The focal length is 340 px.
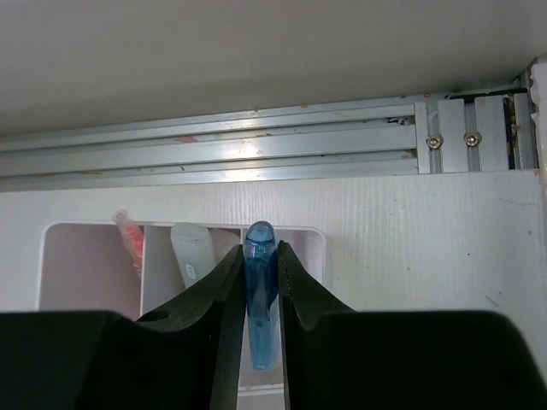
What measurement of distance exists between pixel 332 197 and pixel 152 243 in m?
0.152

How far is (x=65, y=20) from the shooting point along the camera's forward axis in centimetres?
20.3

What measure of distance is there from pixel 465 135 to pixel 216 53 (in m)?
0.211

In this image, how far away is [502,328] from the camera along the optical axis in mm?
33

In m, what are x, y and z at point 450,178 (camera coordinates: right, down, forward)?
(0.138, -0.023, 0.263)

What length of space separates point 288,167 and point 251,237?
0.200 meters

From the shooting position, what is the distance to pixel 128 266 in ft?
0.699

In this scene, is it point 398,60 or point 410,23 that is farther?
point 398,60

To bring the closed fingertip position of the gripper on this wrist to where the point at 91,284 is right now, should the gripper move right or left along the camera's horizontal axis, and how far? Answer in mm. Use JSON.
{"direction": "left", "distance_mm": 101}

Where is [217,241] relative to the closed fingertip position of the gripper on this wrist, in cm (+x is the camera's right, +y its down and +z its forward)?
(-2.8, 0.1, 4.8)

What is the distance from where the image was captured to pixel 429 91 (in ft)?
0.981

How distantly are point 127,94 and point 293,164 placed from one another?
163 mm

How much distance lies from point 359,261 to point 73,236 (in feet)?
0.660

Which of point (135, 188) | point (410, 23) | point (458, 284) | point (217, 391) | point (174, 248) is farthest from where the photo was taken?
point (135, 188)

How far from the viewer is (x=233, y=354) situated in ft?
0.309

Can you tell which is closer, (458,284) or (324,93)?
(458,284)

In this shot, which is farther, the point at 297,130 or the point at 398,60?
the point at 297,130

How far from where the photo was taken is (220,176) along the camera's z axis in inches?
12.86

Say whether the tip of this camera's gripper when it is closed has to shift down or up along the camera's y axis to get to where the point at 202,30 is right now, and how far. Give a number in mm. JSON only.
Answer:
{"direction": "up", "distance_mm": 133}

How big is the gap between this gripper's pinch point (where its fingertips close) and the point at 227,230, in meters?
0.055

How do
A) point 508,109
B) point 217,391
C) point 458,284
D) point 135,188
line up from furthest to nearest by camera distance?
point 135,188 → point 508,109 → point 458,284 → point 217,391

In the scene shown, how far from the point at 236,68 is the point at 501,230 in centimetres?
23.7

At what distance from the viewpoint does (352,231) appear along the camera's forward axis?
0.903 ft

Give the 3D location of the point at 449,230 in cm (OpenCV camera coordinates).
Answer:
(13.5, 1.8, 26.0)

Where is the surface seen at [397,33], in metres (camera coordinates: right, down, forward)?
(0.081, -0.116, 0.223)

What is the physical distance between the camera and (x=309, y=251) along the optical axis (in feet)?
0.916

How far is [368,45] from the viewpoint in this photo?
0.774ft
